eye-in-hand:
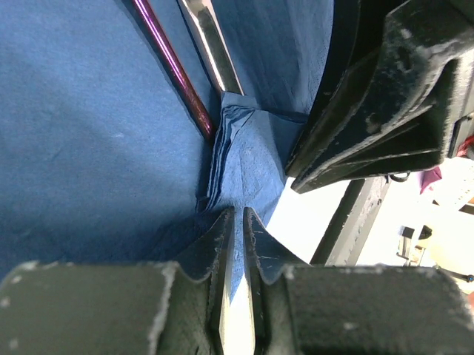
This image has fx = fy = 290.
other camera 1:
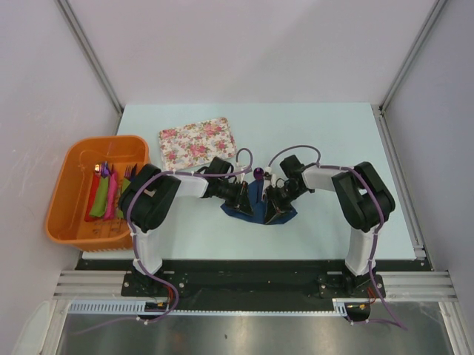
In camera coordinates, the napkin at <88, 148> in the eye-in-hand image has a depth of 8.8 cm.
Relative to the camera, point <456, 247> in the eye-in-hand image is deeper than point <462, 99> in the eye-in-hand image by 356.1 cm.
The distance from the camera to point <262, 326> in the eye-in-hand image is 6.1 cm.
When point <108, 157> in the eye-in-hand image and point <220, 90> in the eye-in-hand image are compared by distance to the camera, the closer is point <108, 157> in the eye-in-hand image.
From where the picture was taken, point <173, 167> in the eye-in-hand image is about 11.5 cm away.
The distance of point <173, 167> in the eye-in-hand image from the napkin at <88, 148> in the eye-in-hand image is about 3.4 cm.
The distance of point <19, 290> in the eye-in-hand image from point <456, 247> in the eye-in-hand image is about 465.6 cm.
